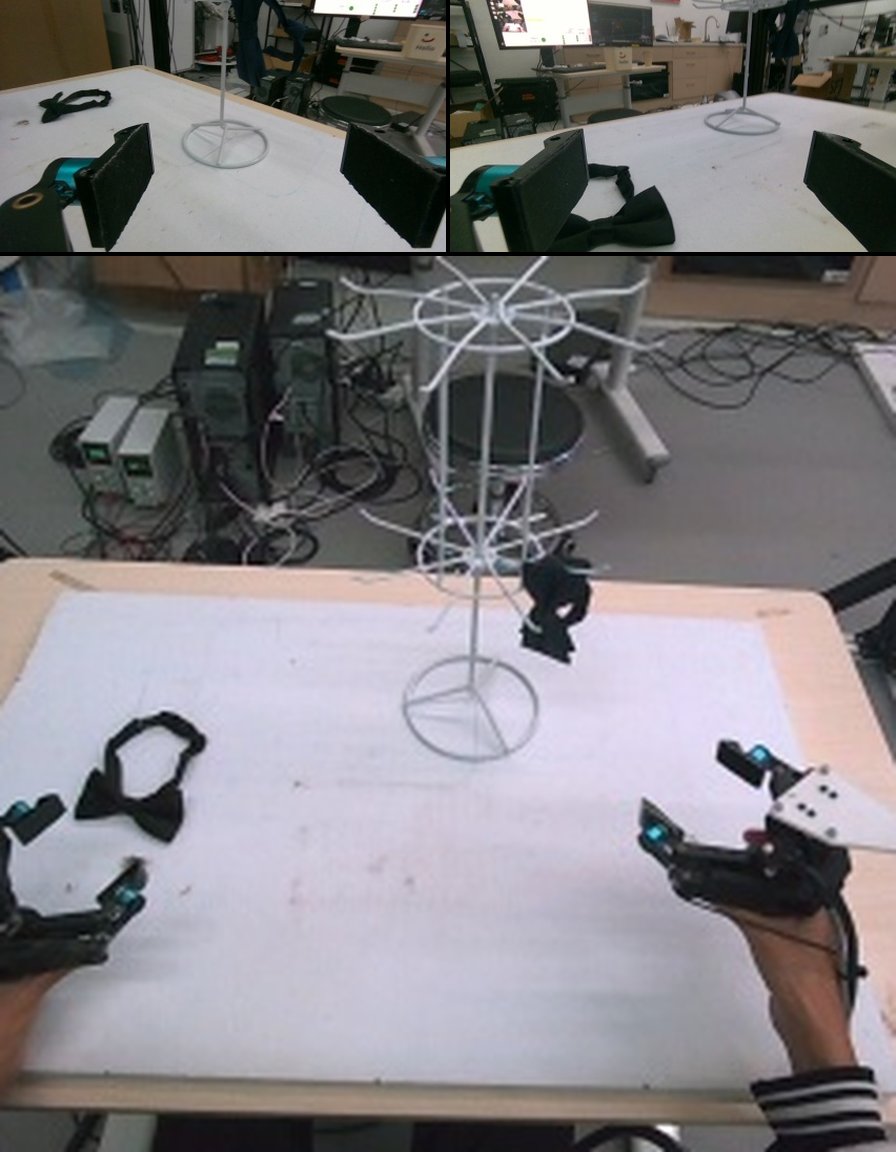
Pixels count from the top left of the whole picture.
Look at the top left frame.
<question>camera distance: the point at (131, 36) less than the point at (72, 84)?</question>
<answer>No.</answer>
<question>Am I right that the point at (316, 226) is closer to the camera than the point at (162, 98), or not?</question>
<answer>Yes.</answer>
<question>Check: the point at (304, 220) nearer than 5.6 inches to camera?</question>
<answer>No.</answer>
